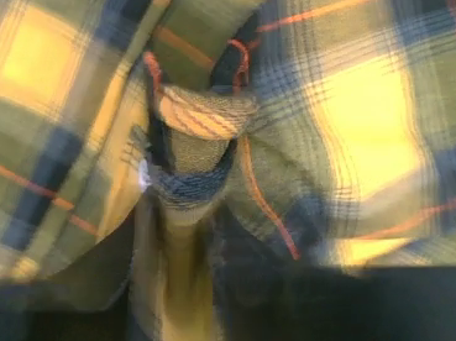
Query: How far must the arm move sideways so the gripper is aligned with the plaid located at x=334, y=27?
Options: right 73 millimetres | left 73 millimetres
Result: right 73 millimetres
Query: From this vantage point, how far off is the plaid located at x=334, y=27?
Options: 166 millimetres | 236 millimetres | 116 millimetres | 82 millimetres
Result: 236 millimetres
